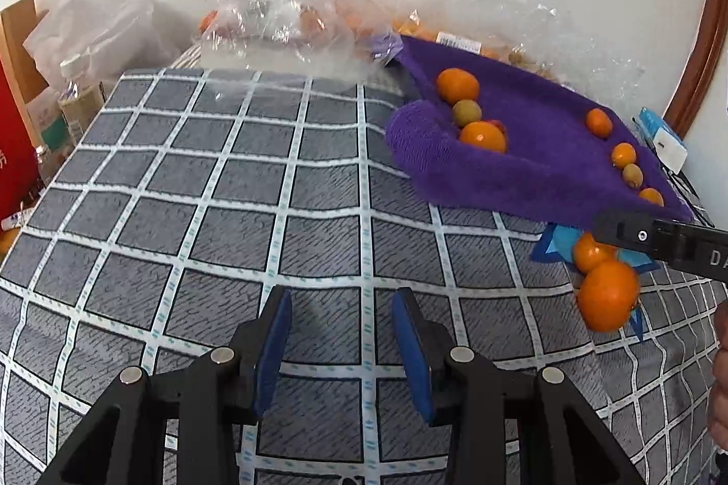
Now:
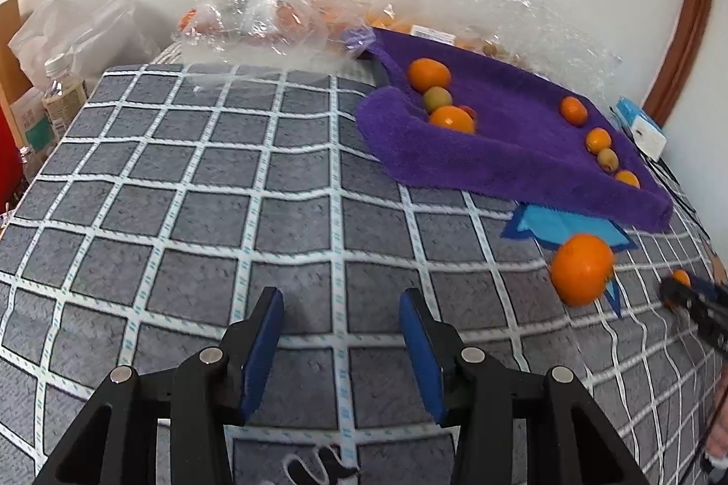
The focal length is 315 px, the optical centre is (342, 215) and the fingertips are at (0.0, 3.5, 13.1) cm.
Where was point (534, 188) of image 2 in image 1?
[562, 208]
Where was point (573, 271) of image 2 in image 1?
[599, 298]
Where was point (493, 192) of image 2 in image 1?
[522, 212]
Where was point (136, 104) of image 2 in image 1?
[155, 110]
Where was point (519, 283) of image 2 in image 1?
[547, 309]
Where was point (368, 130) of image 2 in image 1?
[399, 146]
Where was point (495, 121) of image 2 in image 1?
[523, 135]
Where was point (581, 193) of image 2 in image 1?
[607, 212]
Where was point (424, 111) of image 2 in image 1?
[454, 126]
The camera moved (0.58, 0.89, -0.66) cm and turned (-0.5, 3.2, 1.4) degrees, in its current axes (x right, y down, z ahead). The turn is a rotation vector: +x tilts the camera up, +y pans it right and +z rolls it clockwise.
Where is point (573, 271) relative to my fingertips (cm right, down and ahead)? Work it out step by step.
In image 1: (599, 298)
Lens distortion: too large to triangulate
Depth ~ 12.9 cm
Right of the camera ~ 12.0 cm
Down from the camera ~ 2.9 cm
Offset = (right, down, depth) - fingertips = (12.0, 2.9, 12.9) - (0.0, 3.5, 13.1) = (12.0, -0.6, -0.2) cm
Would the fingertips close on that exact spot? no
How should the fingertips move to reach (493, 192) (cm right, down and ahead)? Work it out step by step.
In image 1: (522, 212)
Lens distortion: too large to triangulate
Depth ~ 18.4 cm
Right of the camera ~ 9.7 cm
Down from the camera ~ -1.5 cm
Offset = (right, down, depth) - fingertips = (9.7, -1.5, 18.4) - (0.0, 3.5, 13.1) = (9.7, -5.0, 5.3) cm
Would the fingertips close on that exact spot? no
